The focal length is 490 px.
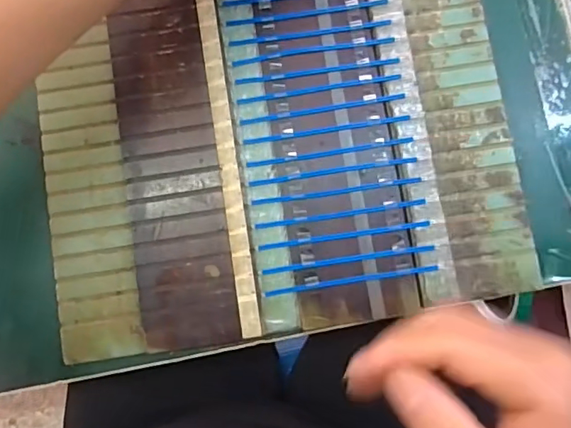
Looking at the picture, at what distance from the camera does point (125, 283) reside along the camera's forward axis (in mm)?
267

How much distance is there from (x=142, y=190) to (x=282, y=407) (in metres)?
0.284

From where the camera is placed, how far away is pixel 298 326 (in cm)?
27.0

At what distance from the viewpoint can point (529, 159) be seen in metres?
0.286

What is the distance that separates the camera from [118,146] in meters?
0.271

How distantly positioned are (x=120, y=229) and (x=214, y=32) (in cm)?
12.4

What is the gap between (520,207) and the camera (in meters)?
0.279

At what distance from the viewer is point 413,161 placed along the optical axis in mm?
278

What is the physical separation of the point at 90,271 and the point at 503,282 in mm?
225

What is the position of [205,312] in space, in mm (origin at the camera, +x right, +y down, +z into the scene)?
(-44, 53, 263)

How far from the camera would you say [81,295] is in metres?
0.267

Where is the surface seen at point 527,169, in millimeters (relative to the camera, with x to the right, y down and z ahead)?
(136, -26, 286)

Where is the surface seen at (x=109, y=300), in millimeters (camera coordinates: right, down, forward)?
(-97, 47, 267)

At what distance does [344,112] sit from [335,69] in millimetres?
26

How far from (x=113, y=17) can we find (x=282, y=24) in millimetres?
98

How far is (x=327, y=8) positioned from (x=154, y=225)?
0.160m

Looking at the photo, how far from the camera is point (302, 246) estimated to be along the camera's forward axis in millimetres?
273

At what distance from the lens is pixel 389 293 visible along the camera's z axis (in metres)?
0.273
